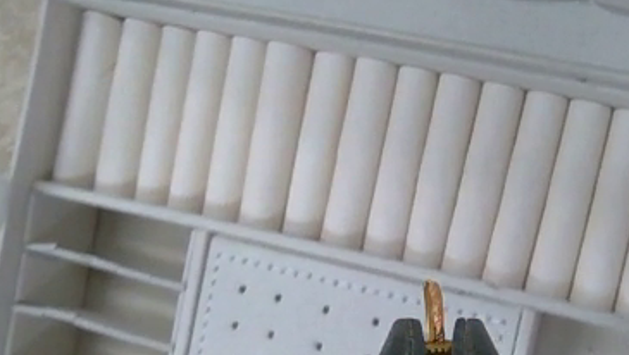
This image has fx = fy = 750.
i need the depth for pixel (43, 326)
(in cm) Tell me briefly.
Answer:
Pixel (43, 326) sits 27 cm from the camera.
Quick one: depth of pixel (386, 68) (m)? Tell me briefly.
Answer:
Pixel (386, 68) has a depth from the camera of 0.24 m.
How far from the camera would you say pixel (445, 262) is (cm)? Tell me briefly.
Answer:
Pixel (445, 262) lies at roughly 22 cm from the camera.
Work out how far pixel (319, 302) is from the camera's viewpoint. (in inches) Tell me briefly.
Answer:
In camera coordinates, pixel (319, 302) has a depth of 9 in.
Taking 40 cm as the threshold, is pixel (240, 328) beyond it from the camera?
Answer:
No
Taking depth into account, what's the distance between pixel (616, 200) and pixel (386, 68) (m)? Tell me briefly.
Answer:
In the real scene, pixel (616, 200) and pixel (386, 68) are separated by 0.08 m, point to point.
